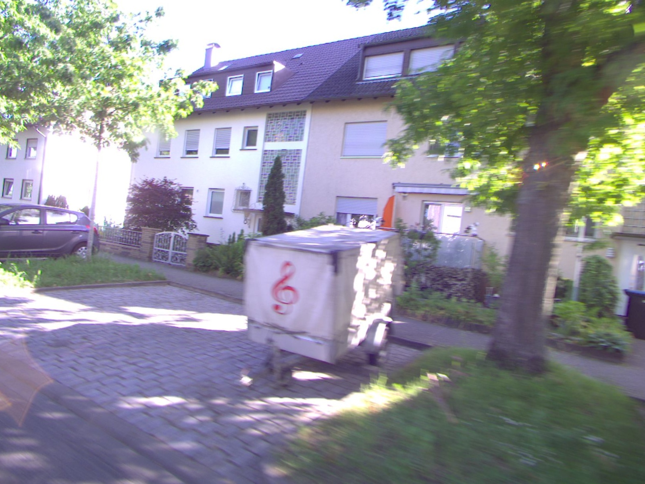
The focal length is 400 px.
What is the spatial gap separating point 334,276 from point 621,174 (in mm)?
4757

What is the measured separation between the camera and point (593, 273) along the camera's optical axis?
850 centimetres

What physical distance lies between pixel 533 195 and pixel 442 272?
745cm

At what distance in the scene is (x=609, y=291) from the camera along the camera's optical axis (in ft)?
27.0

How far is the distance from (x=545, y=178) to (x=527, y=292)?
1231 millimetres

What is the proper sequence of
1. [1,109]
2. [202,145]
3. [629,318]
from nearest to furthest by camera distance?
1. [629,318]
2. [1,109]
3. [202,145]

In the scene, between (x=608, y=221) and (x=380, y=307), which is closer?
(x=380, y=307)

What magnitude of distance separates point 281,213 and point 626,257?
1054 centimetres

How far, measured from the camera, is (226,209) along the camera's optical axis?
18497mm

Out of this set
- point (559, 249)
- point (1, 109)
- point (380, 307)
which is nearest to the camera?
point (559, 249)

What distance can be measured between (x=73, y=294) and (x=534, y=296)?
7603 millimetres

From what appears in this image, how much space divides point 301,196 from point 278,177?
2.02 m

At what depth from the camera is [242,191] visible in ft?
59.9

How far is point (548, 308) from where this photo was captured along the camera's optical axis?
438cm

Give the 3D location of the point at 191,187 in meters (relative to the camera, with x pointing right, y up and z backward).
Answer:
(-6.45, 2.57, -19.84)

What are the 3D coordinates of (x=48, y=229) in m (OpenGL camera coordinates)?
(-7.02, 0.31, -10.31)

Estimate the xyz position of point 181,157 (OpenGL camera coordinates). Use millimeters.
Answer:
(-7130, 4115, -20348)

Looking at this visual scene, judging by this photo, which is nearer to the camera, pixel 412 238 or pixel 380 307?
pixel 380 307

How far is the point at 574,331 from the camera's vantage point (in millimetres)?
7257

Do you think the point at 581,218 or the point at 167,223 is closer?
the point at 581,218

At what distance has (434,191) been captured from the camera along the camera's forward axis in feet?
43.6

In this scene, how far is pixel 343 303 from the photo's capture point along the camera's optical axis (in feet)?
13.5

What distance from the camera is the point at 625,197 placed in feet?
17.9
